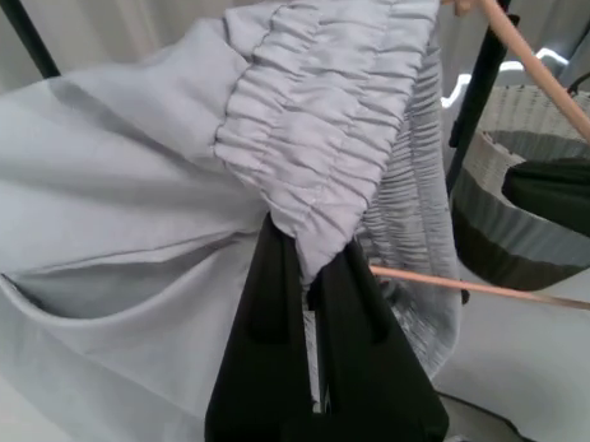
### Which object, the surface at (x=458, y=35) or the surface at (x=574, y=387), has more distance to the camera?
The surface at (x=458, y=35)

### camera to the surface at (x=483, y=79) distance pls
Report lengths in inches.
32.8 inches

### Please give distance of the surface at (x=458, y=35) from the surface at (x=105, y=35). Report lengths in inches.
50.6 inches

